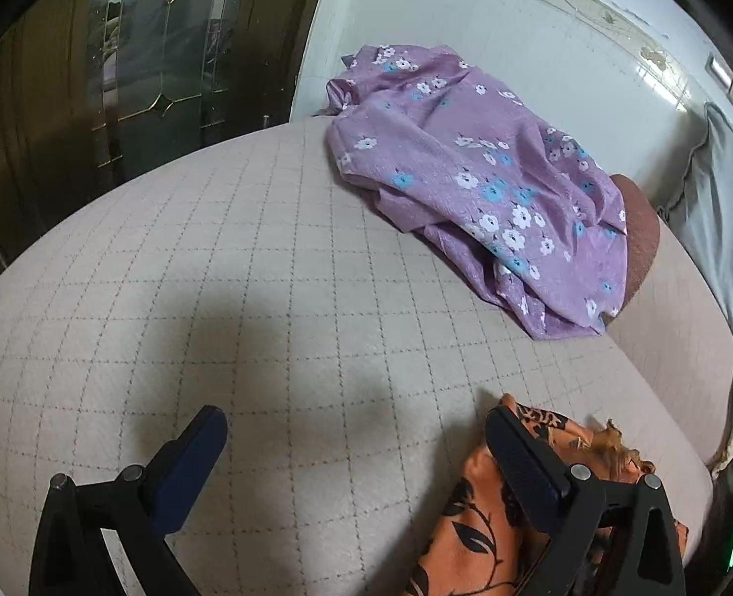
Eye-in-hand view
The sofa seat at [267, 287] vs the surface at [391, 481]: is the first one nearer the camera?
No
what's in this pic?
Two black gripper fingers are over a beige quilted seat with a crumpled purple floral cloth and an orange cloth with black leaves on it.
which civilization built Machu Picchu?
The Inca built Machu Picchu.
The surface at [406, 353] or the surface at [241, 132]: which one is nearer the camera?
The surface at [406, 353]
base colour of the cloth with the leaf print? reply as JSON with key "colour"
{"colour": "orange"}
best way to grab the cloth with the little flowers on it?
Pinch a raised fold and lift gently.
